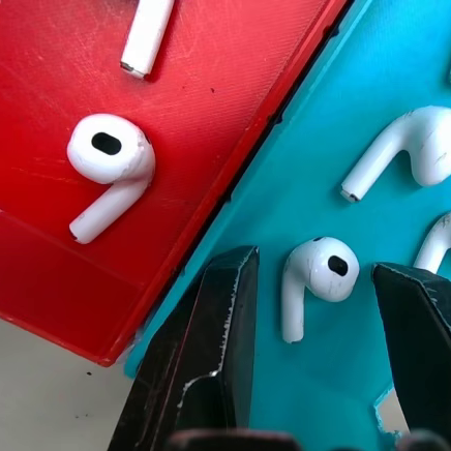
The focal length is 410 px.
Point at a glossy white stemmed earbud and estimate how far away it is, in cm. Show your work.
Position in the image: (110, 150)
Edge pixels: (110, 114), (113, 221)
Span in the image = √((113 − 110)² + (221 − 114)²) = 107 px
Real span ≈ 2.3 cm
Depth = focal length × real span ÷ span in the image = 410 × 2.3 ÷ 107 = 8.8 cm
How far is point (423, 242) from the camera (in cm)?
10.7
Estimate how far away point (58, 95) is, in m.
0.09
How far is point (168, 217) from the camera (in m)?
0.10
